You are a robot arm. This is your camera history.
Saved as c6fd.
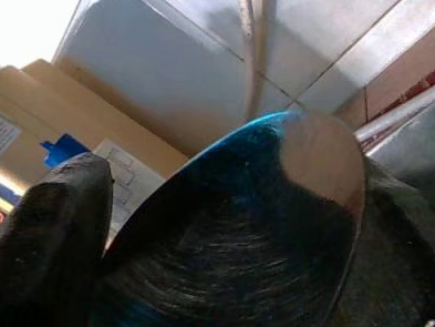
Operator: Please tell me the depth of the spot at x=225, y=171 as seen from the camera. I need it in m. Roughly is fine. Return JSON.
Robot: {"value_m": 0.13}
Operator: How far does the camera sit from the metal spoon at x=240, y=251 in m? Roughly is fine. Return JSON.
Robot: {"value_m": 0.11}
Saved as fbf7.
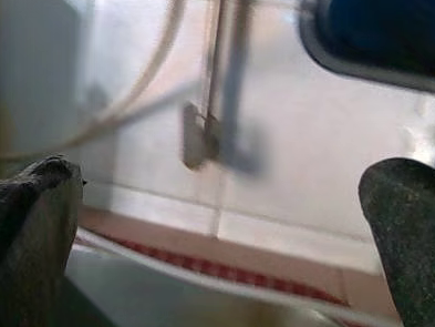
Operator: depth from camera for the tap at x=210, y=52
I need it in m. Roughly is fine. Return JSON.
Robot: {"value_m": 0.47}
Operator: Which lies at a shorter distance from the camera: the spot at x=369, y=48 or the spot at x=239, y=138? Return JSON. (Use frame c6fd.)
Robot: {"value": "spot at x=239, y=138"}
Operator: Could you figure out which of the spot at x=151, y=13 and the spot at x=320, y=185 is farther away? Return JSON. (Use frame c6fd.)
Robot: {"value": "spot at x=151, y=13"}
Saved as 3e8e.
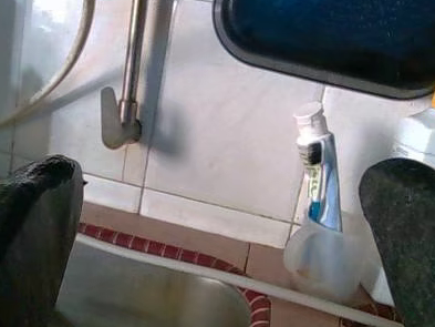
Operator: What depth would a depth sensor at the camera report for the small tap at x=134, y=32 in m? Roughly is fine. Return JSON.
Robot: {"value_m": 0.49}
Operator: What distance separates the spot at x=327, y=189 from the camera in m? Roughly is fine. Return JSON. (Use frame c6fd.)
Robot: {"value_m": 0.09}
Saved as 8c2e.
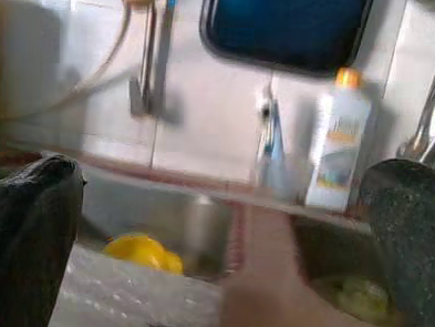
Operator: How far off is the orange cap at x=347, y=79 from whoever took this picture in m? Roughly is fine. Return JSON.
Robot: {"value_m": 0.70}
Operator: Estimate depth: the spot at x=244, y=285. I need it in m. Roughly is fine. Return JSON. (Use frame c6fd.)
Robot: {"value_m": 0.10}
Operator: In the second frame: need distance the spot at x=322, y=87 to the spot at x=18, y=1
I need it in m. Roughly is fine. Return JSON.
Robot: {"value_m": 0.38}
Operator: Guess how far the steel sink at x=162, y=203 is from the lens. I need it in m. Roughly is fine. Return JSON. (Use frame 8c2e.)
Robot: {"value_m": 0.74}
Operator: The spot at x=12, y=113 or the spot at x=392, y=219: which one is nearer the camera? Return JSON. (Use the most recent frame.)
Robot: {"value": "spot at x=392, y=219"}
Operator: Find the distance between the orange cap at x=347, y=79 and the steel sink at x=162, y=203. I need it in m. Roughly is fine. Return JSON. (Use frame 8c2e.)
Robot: {"value_m": 0.36}
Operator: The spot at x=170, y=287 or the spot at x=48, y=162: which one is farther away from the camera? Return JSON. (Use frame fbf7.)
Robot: {"value": "spot at x=170, y=287"}
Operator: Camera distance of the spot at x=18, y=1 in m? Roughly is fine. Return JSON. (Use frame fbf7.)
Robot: {"value_m": 0.53}
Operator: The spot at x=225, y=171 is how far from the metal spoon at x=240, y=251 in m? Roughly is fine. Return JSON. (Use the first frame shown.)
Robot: {"value_m": 0.03}
